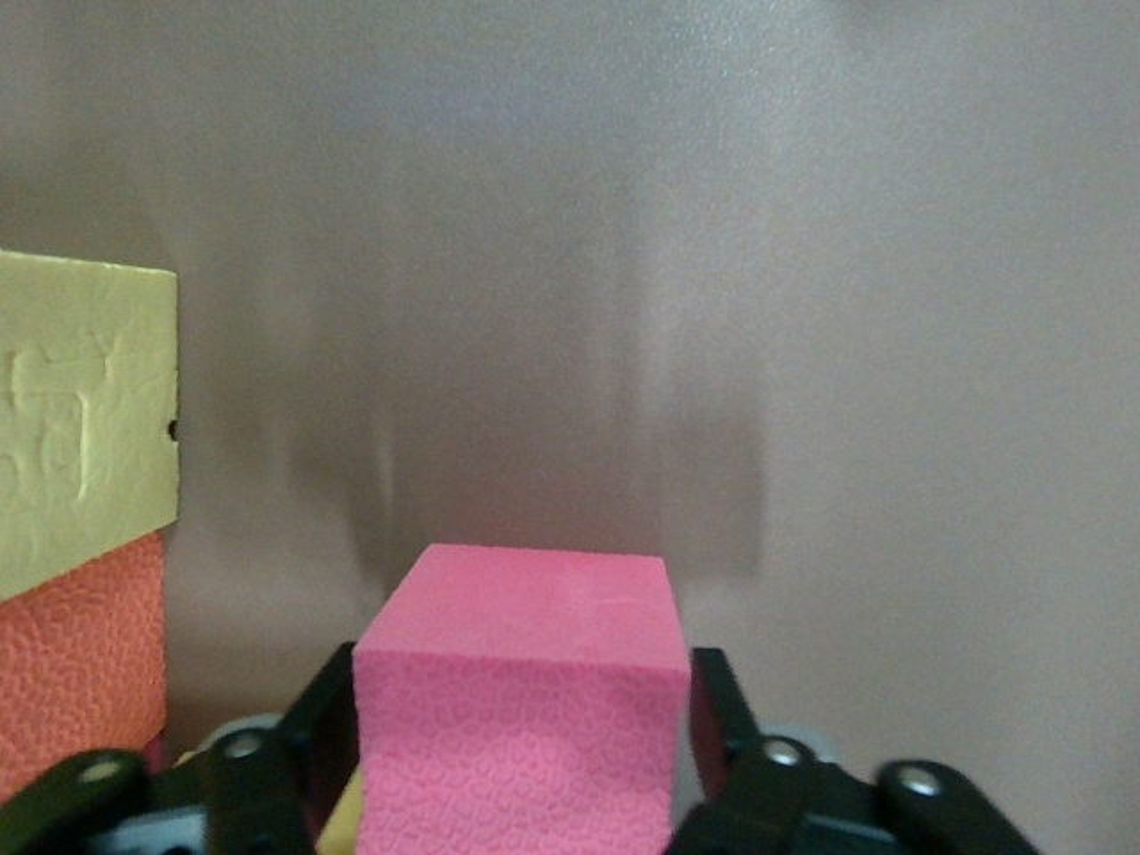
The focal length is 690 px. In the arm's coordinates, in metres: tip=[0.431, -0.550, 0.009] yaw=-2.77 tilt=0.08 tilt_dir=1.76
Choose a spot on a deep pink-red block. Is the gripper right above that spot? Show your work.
Deep pink-red block: pixel (517, 677)
Spot straight below the gripper: (532, 696)
Offset right in the picture ≈ 0.001 m
Offset up in the picture ≈ 0.023 m
Picture right, in the arm's axes = (cos(yaw), sin(yaw)) = (cos(-2.77), sin(-2.77)) = (-0.932, -0.363)
Picture up, in the arm's axes = (-sin(yaw), cos(yaw)) = (0.363, -0.932)
Move = offset right * picture right + offset up * picture up = 0.001 * (-0.932, -0.363) + 0.023 * (0.363, -0.932) = (0.007, -0.022) m
Target = tip + move = (0.431, -0.550) + (0.007, -0.022) = (0.438, -0.572) m
Distance to move = sqrt(0.007^2 + (-0.022)^2) = 0.023 m
Lined up (within 0.02 m)? 0.023 >= 0.02, so no
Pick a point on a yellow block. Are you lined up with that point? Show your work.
Yellow block: pixel (81, 419)
Spot straight below the gripper: (532, 696)
Offset right in the picture ≈ -0.087 m
Offset up in the picture ≈ 0.071 m
Picture right, in the arm's axes = (cos(yaw), sin(yaw)) = (cos(-2.77), sin(-2.77)) = (-0.932, -0.363)
Picture up, in the arm's axes = (-sin(yaw), cos(yaw)) = (0.363, -0.932)
Move = offset right * picture right + offset up * picture up = -0.087 * (-0.932, -0.363) + 0.071 * (0.363, -0.932) = (0.107, -0.035) m
Target = tip + move = (0.431, -0.550) + (0.107, -0.035) = (0.538, -0.585) m
Distance to move = sqrt(0.107^2 + (-0.035)^2) = 0.113 m
Lined up (within 0.02 m)? 0.113 >= 0.02, so no
